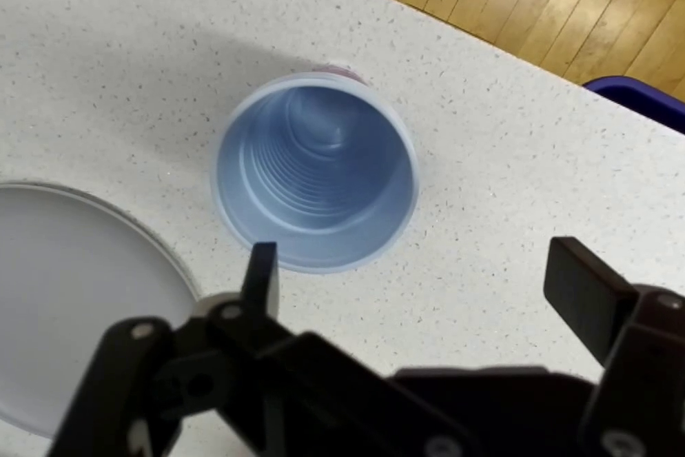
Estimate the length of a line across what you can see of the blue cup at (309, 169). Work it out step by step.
Actual size ≈ 9.4 cm
Endpoints: (223, 139), (414, 206)
Size in the image = sqrt((414 - 223)^2 + (206 - 139)^2) = 202 px
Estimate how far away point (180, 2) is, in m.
0.324
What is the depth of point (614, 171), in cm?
33.9
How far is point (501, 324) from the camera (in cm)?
39.6
